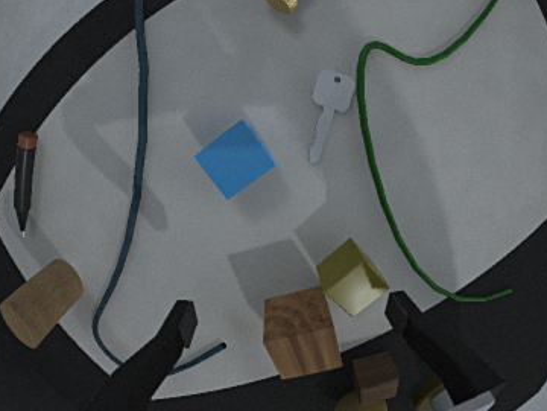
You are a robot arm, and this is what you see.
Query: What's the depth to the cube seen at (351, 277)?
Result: Approx. 0.135 metres
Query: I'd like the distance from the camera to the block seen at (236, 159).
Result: Approx. 0.123 metres
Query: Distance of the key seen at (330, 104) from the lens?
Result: Approx. 0.134 metres
